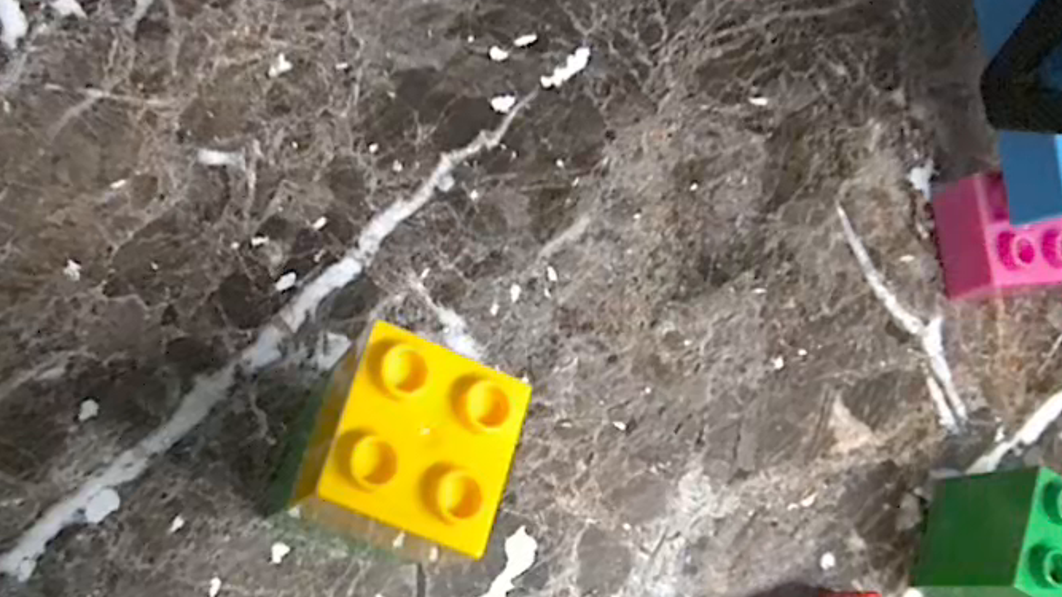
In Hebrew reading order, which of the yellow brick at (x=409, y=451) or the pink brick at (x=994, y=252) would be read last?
the yellow brick
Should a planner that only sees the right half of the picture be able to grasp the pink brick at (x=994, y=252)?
yes
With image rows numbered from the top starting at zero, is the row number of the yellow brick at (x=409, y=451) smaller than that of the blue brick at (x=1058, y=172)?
no
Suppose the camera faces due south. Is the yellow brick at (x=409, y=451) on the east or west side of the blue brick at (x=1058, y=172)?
east
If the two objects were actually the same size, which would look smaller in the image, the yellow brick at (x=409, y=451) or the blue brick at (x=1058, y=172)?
the blue brick
